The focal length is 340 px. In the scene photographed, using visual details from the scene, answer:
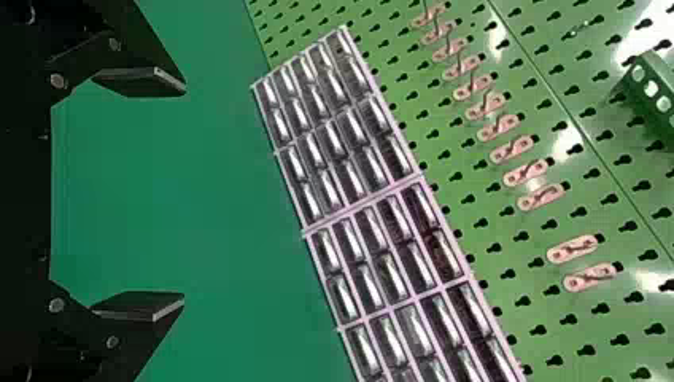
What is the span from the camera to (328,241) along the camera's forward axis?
1.886 ft

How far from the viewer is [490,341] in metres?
0.459

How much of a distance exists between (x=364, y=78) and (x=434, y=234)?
0.284m

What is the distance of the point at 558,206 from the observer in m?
0.598

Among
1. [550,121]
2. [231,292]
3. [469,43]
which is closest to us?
[231,292]

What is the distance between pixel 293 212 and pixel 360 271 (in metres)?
0.159

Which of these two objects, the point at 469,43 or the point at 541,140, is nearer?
the point at 541,140

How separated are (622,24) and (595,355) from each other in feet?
1.892

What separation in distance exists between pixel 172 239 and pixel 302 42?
23.94 inches

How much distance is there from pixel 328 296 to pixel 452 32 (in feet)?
1.889

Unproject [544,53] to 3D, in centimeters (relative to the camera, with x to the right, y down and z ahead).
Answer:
(39.4, -27.0, 65.1)

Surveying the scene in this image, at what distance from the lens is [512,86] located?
0.660 m

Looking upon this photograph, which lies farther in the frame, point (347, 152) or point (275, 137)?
point (275, 137)

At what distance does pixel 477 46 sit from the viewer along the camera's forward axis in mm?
698

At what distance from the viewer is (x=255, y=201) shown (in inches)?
20.90

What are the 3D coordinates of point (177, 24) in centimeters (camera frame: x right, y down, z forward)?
(-27.2, -28.5, 57.3)

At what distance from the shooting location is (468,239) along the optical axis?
64.2cm

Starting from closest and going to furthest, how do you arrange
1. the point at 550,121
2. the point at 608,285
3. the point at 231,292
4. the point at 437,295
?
the point at 231,292 → the point at 437,295 → the point at 608,285 → the point at 550,121

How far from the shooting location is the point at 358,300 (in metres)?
0.537

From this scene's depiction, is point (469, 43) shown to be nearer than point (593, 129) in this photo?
No

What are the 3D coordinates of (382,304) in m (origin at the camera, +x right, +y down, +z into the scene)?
(0.066, 0.169, 0.523)

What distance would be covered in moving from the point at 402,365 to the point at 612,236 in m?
0.407

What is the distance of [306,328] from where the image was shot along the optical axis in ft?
1.606
